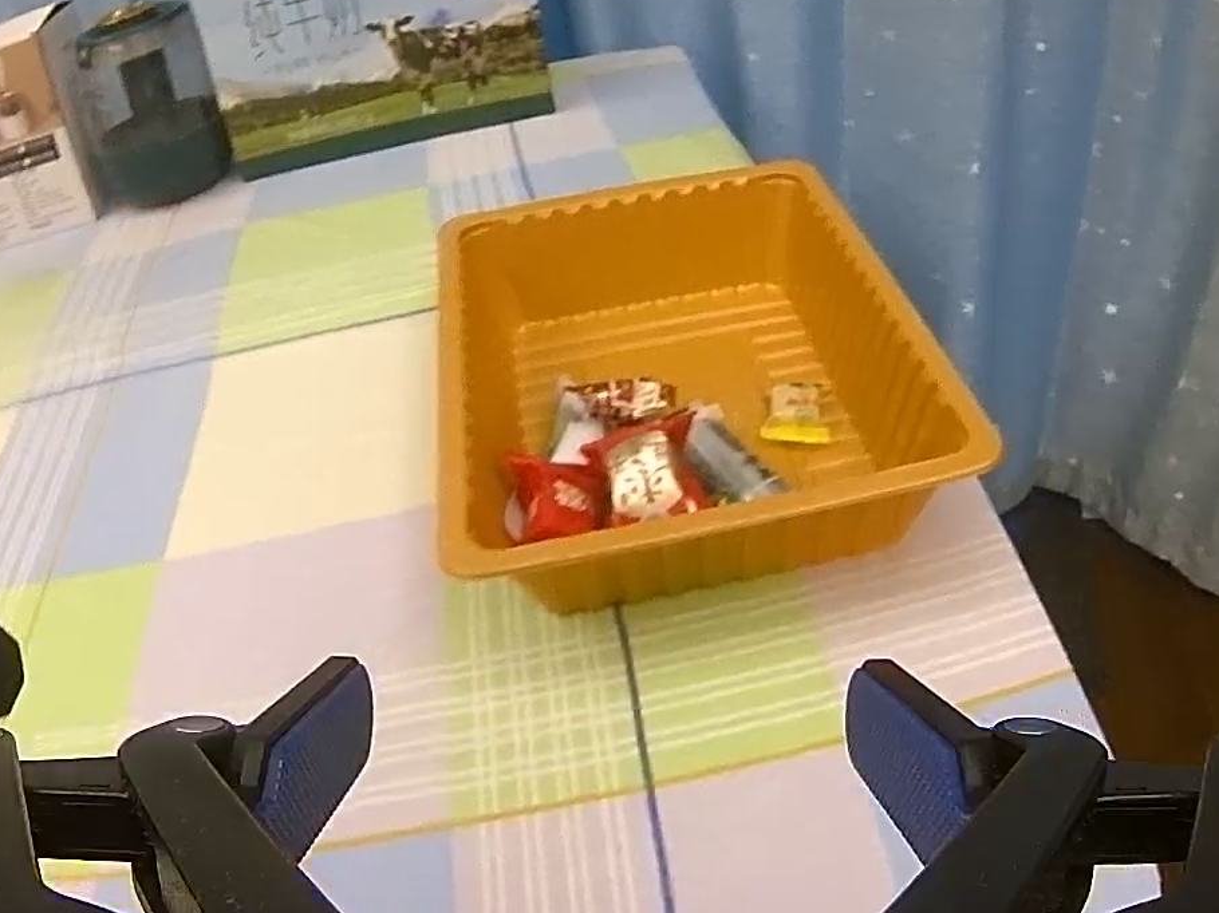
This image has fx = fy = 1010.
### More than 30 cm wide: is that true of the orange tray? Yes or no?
no

